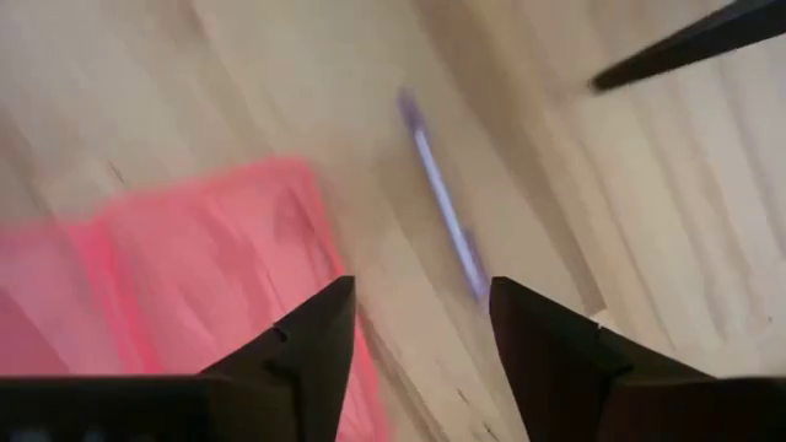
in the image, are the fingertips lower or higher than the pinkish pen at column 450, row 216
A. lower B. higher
A. lower
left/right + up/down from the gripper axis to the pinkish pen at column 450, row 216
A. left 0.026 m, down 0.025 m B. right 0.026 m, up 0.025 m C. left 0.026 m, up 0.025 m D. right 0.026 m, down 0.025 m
D. right 0.026 m, down 0.025 m
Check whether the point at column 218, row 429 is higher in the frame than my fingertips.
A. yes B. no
B. no
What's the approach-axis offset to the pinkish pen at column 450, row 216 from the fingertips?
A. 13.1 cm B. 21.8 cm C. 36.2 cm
A. 13.1 cm
